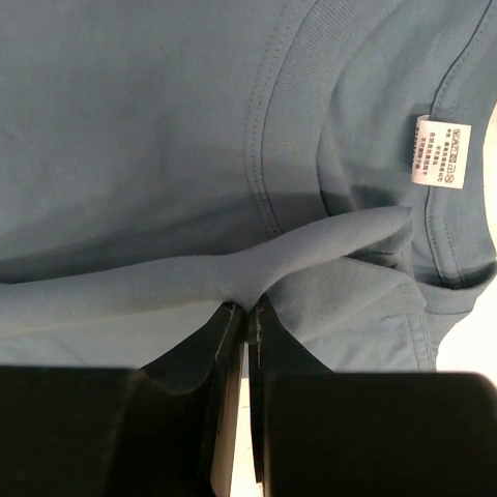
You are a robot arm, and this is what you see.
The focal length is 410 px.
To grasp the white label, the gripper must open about 0.021 metres.
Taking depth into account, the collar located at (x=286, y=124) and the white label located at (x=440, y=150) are 0.062 metres apart.
